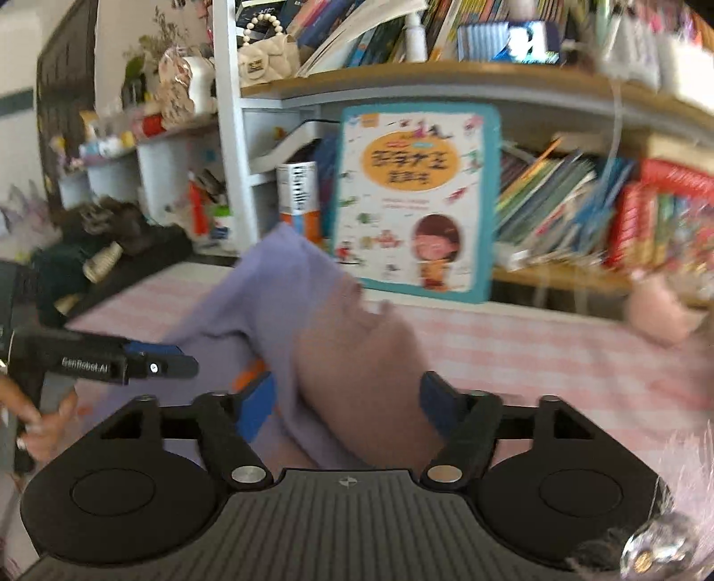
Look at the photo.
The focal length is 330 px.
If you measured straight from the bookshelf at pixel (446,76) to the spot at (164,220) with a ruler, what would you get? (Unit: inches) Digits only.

28.9

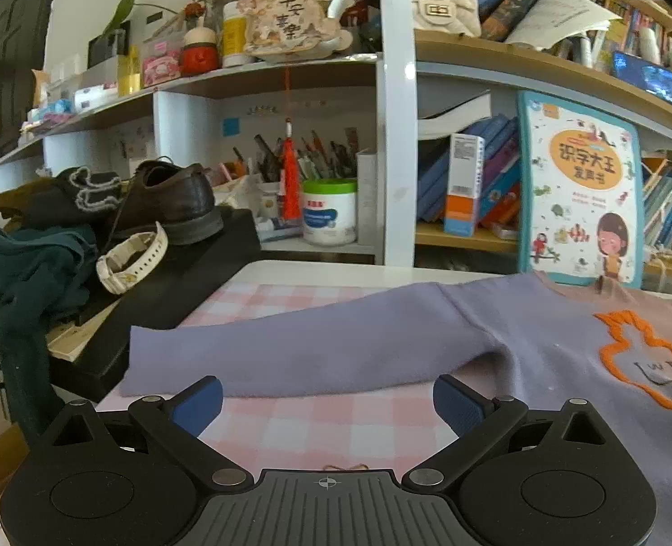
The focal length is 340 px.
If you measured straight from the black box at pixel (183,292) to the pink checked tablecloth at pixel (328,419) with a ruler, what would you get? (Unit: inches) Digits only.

8.3

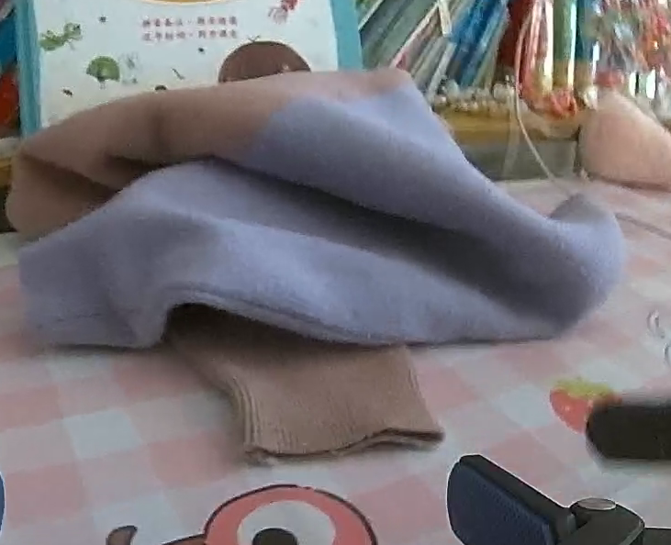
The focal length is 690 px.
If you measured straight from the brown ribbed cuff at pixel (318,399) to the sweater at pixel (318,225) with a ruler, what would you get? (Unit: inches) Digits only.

3.6

